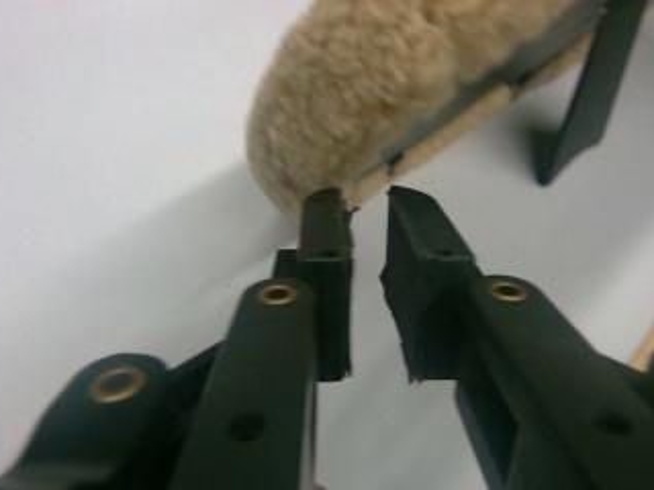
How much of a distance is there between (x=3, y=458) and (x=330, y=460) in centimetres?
9.0

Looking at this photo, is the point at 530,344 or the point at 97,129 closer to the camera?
the point at 530,344

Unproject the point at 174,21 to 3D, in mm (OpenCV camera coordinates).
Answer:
(-72, -107, 212)

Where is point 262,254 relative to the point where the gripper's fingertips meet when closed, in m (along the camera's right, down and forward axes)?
(-0.031, 0.008, 0.054)

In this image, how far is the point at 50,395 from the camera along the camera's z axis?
13.0 centimetres

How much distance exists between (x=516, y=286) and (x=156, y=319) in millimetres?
113

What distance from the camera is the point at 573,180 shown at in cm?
20.4

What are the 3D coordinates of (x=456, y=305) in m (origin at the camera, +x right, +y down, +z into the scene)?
(0.024, 0.011, 0.080)

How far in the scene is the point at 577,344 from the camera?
6.3 centimetres

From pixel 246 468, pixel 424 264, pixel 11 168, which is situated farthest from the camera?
pixel 11 168

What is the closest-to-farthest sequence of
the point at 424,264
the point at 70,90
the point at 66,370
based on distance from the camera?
the point at 424,264
the point at 66,370
the point at 70,90

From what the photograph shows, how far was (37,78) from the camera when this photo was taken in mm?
183

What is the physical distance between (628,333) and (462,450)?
86 millimetres

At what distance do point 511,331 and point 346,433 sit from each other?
8.8 cm

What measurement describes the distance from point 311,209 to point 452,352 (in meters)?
0.04

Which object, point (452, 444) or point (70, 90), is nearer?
point (452, 444)

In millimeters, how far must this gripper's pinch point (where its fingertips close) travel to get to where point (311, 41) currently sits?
48

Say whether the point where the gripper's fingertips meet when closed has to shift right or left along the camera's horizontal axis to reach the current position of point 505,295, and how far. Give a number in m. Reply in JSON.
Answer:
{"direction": "right", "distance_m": 0.024}

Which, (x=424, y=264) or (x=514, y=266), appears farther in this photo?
(x=514, y=266)

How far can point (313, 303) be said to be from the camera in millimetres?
75

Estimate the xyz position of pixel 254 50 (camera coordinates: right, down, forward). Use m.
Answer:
(-0.034, -0.093, 0.211)

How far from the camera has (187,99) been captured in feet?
0.62

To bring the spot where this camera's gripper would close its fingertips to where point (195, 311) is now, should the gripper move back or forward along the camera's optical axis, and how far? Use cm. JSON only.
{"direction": "forward", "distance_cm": 4.1}

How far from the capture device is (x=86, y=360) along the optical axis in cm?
13.6

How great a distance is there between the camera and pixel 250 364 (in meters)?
0.06

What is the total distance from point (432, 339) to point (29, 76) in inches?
7.60

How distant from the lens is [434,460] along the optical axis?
0.450 feet
